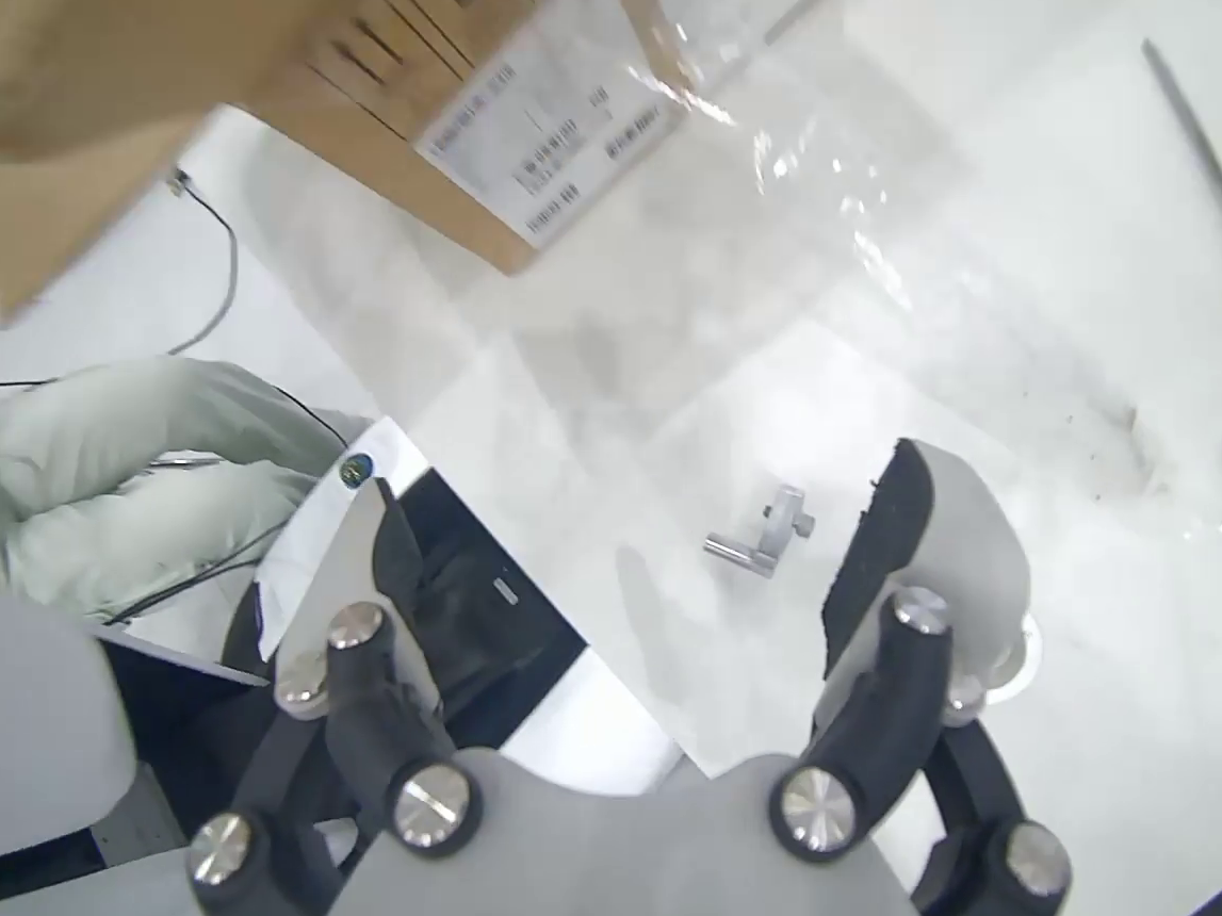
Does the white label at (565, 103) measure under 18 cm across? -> yes
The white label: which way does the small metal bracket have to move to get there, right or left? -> left
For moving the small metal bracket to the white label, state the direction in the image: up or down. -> up
